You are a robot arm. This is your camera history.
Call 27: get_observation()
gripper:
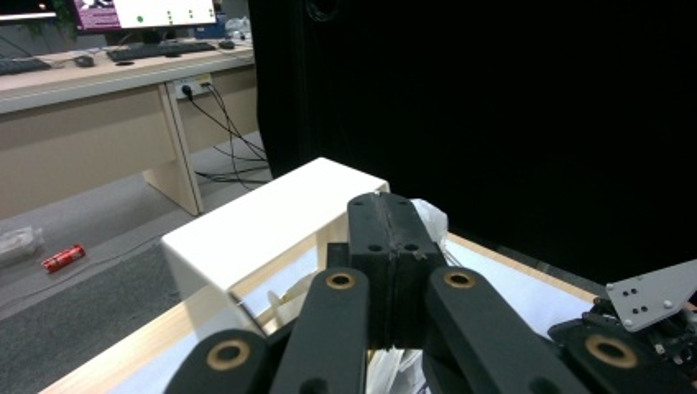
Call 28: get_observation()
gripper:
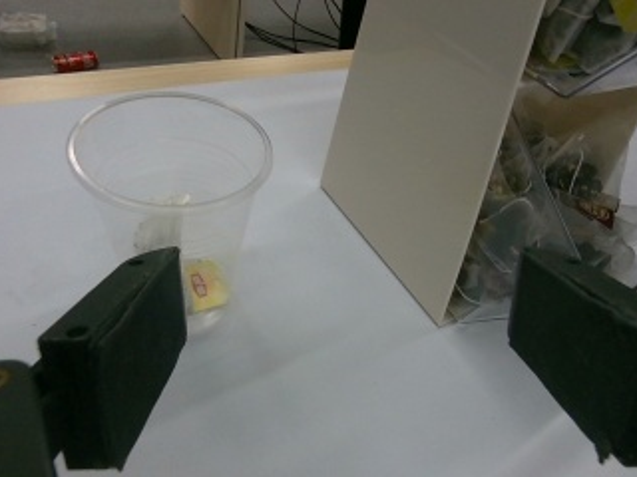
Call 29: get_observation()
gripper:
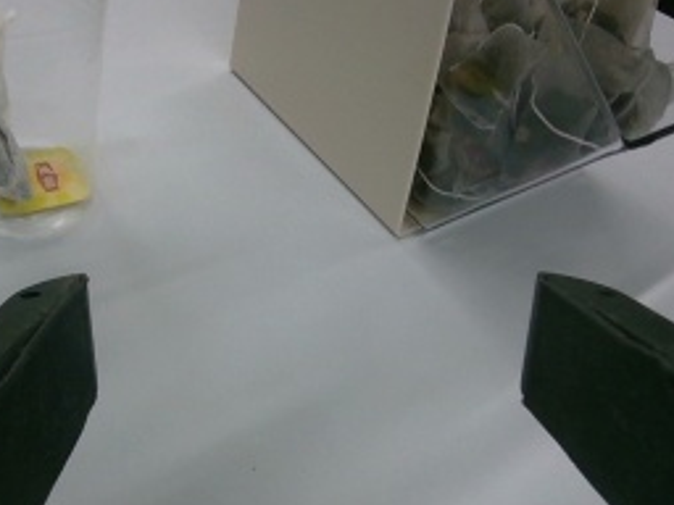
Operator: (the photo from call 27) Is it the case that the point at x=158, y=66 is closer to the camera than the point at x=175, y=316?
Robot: no
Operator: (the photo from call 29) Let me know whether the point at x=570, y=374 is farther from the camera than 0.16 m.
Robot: no
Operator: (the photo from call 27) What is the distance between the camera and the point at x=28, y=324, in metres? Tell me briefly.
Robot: That's 1.23 m.
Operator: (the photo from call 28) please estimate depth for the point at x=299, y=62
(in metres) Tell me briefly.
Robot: Maybe 0.45 m.
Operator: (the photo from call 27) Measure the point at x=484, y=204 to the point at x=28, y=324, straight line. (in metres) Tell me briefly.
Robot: It's about 1.60 m.
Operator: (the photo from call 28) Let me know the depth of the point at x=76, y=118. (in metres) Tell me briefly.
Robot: It's roughly 0.30 m from the lens.
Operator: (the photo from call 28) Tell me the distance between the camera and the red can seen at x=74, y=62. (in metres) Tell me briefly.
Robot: It's roughly 1.47 m from the lens.
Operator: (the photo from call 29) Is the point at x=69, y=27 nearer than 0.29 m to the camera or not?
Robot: yes
